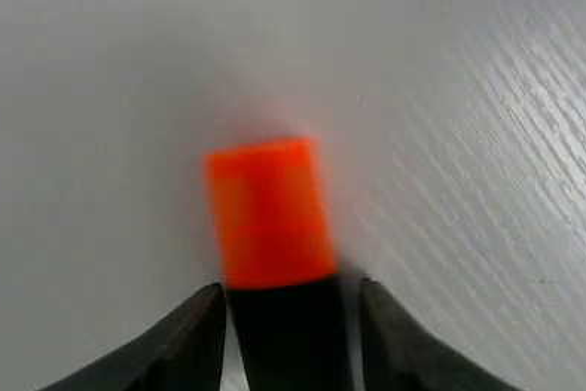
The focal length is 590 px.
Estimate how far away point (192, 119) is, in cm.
14.1
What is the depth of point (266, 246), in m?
0.135
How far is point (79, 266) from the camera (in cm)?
15.0
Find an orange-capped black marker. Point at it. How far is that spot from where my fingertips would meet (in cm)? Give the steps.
Where the fingertips would meet: at (291, 294), depth ≈ 14.9 cm
Orange-capped black marker: at (268, 211), depth ≈ 13.4 cm
Forward = object depth - fingertip depth = 13.4 - 14.9 = -1.5 cm
Right of the fingertips ≈ -0.5 cm
Down from the fingertips ≈ -2.1 cm
Straight-line distance = √(forward² + right² + down²) = √((-1.5)² + (-0.5)² + (-2.1)²) = 2.6 cm
